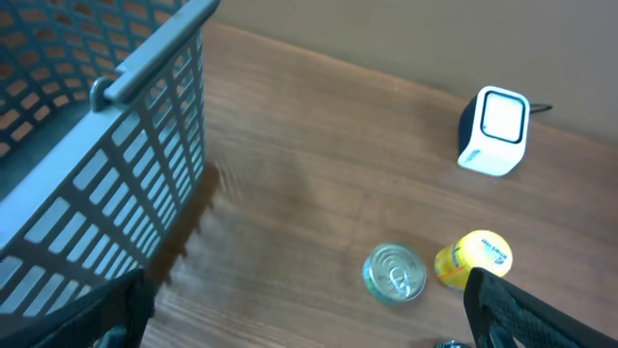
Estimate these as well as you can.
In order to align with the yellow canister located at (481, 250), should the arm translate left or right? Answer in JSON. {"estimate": "right"}
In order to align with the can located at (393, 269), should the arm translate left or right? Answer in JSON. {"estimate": "right"}
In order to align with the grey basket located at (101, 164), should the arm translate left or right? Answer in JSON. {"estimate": "left"}
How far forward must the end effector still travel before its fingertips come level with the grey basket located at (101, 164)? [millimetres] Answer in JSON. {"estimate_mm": 110}
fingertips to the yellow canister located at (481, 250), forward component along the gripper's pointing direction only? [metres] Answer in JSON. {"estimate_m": 0.215}
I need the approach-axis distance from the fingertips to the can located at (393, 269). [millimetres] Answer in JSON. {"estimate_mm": 236}
